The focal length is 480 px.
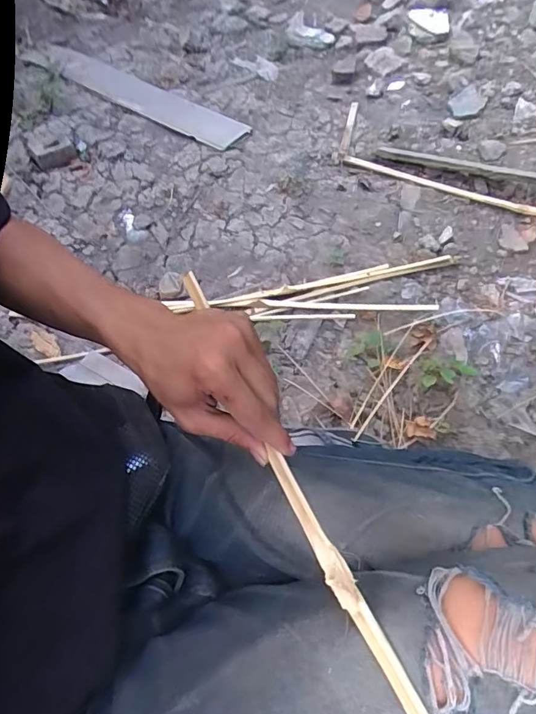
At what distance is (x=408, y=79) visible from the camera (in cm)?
125.5

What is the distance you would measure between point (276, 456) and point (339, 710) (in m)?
0.162

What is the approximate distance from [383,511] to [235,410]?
6.74 inches

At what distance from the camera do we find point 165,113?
1.308 m

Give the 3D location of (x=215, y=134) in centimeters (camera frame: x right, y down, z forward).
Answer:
(-13.4, -56.5, 124.3)

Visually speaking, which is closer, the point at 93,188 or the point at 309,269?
the point at 309,269

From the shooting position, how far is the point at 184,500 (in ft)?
1.502

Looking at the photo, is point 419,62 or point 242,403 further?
point 419,62

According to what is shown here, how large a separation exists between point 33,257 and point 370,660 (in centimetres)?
40.5

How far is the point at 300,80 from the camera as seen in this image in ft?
4.280

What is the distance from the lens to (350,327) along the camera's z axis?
3.113 ft

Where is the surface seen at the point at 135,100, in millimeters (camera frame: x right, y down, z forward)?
(-358, -694, 1329)

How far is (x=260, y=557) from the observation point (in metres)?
0.425

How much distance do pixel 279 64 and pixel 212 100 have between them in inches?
8.78

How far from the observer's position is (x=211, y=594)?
0.446 metres

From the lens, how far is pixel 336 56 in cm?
132.4

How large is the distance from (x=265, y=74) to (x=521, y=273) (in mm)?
881

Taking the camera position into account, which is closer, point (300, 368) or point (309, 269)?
point (300, 368)

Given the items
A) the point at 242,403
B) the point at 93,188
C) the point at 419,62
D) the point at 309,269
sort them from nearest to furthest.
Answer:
the point at 242,403
the point at 309,269
the point at 93,188
the point at 419,62

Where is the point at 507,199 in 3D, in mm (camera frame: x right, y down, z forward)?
(527, -346, 1066)

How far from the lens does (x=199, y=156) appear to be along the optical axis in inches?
47.03

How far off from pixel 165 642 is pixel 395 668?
0.634 feet

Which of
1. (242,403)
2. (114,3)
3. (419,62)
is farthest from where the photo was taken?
(114,3)
